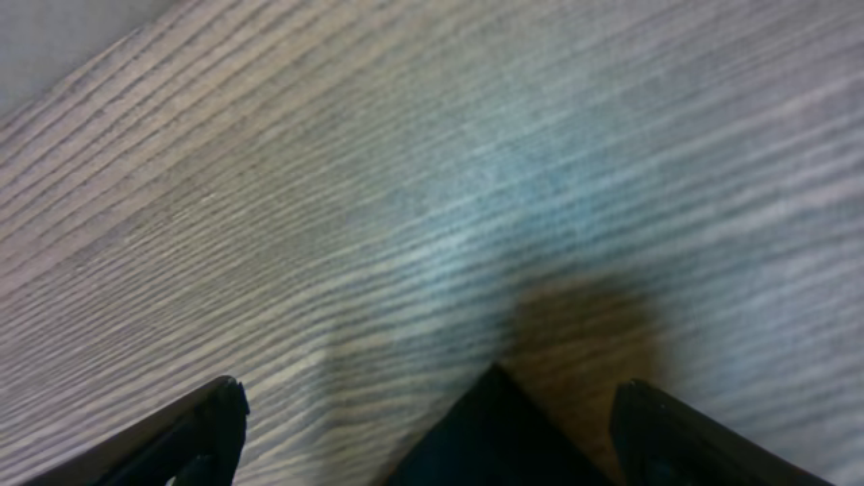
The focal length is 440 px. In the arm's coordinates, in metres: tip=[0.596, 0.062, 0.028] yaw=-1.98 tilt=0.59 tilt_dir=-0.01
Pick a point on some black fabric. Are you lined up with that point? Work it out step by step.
Black fabric: at (496, 444)
Spot straight below the gripper: (456, 374)
Gap right in the picture ≈ 0.012 m
Gap up in the picture ≈ -0.017 m
Picture right, in the arm's axes = (cos(yaw), sin(yaw)) = (cos(-1.98), sin(-1.98)) = (-0.398, -0.917)
Picture up, in the arm's axes = (-sin(yaw), cos(yaw)) = (0.917, -0.398)
Move = gap right * picture right + gap up * picture up = 0.012 * (-0.398, -0.917) + (-0.017) * (0.917, -0.398) = (-0.020, -0.004) m
New position = tip + move = (0.596, 0.062) + (-0.020, -0.004) = (0.576, 0.058) m
Length of the move = sqrt((-0.020)^2 + (-0.004)^2) = 0.02040 m
Lined up (within 0.02 m)? 0.02040 >= 0.02, so no
